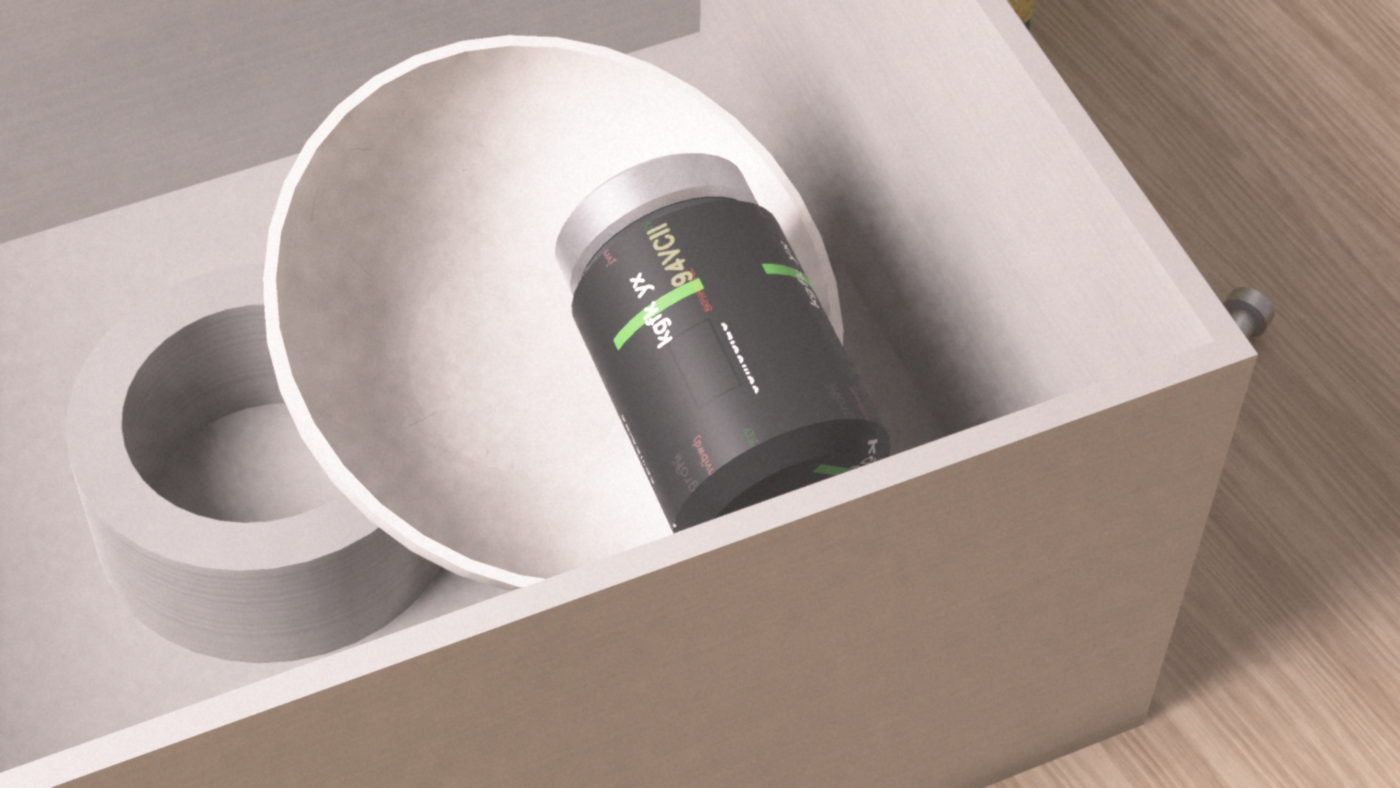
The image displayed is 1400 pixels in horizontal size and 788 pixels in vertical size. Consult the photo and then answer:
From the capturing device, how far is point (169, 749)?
53.4cm

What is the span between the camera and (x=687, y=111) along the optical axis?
28.93 inches

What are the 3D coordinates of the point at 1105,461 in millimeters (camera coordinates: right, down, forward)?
(94, 16, 607)

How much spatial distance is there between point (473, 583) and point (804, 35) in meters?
0.193

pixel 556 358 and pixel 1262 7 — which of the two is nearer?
pixel 556 358

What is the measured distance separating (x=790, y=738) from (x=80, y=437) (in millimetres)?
221

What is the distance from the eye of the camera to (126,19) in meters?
0.779

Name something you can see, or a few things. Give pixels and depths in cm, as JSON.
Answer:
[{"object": "bowl", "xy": [476, 298], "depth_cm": 73.9}, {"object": "jar", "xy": [711, 340], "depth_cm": 65.0}]

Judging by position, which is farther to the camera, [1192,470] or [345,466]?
[345,466]

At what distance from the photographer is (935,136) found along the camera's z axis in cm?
72.0

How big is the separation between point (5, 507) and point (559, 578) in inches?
10.70

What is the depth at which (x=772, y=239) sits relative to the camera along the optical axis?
674 millimetres

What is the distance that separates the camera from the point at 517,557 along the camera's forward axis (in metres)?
0.701

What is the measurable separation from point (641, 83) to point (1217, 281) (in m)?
0.212

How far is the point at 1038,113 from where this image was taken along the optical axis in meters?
0.651

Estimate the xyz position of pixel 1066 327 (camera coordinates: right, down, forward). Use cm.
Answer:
(9.5, -1.7, 67.8)

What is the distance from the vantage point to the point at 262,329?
2.504ft

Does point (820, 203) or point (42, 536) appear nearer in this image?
point (42, 536)
